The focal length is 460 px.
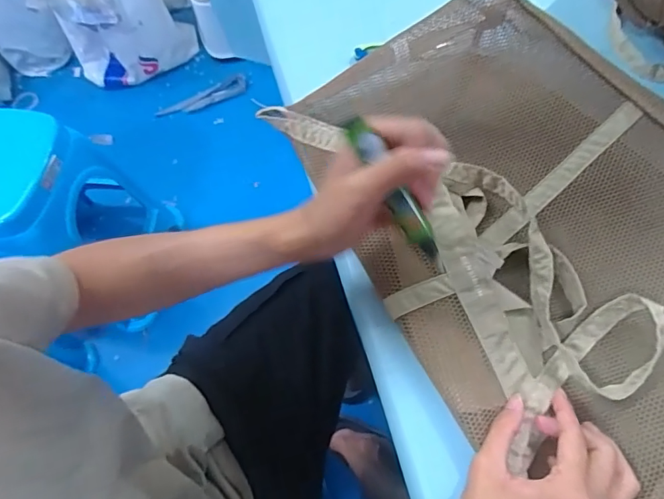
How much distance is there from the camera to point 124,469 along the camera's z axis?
454mm

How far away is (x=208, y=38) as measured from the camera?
155.5cm

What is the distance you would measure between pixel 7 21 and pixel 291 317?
1645mm

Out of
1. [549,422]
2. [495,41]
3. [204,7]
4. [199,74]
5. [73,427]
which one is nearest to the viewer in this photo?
[549,422]

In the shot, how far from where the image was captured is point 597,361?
375 mm

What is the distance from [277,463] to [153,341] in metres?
0.722

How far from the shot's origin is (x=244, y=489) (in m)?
0.535

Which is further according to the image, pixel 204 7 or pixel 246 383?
pixel 204 7

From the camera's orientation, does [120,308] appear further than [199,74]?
No

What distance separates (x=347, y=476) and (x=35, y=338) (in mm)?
749

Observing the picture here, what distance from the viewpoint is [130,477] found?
45.3cm

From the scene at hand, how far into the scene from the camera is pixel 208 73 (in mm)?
1671

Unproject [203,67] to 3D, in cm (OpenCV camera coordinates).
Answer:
(-44.6, -63.3, 166.5)

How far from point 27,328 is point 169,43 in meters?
1.551

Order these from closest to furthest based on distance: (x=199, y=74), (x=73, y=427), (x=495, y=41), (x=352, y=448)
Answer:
(x=73, y=427) → (x=495, y=41) → (x=352, y=448) → (x=199, y=74)

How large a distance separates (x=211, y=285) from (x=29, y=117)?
2.691ft

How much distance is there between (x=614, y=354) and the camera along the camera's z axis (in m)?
0.372

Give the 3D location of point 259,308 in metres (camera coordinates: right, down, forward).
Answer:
(-0.095, 0.079, 0.615)

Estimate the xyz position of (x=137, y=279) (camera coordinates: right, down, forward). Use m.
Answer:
(-0.163, 0.026, 0.396)

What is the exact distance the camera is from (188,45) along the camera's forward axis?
1.690 meters

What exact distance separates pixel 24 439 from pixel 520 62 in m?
0.569

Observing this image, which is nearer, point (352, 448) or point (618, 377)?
point (618, 377)

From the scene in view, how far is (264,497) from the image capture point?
2.016 ft
